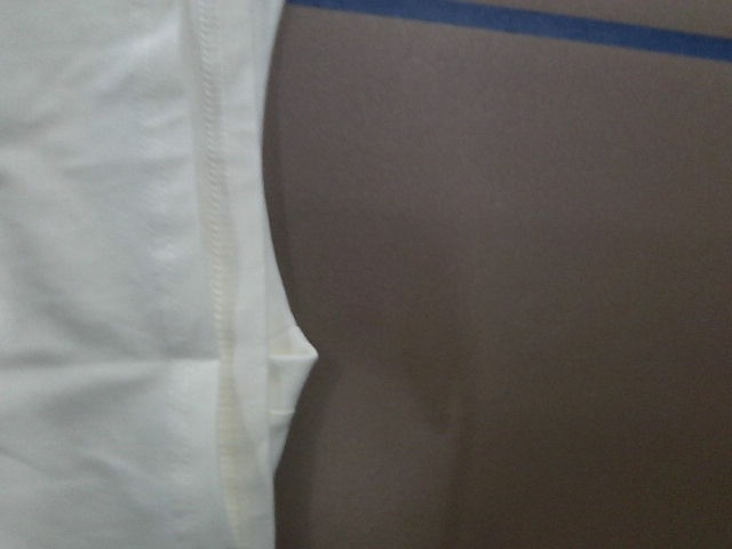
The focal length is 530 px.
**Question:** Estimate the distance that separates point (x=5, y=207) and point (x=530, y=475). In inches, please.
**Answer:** About 8.7 in.

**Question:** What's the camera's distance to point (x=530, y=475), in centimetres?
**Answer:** About 21.4 cm.

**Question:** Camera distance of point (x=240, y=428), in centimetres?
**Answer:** About 19.7 cm.

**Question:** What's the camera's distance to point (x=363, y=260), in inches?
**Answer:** About 8.1 in.

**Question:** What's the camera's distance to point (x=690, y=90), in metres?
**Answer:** About 0.223 m.

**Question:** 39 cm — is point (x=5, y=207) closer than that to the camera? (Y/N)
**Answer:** Y.

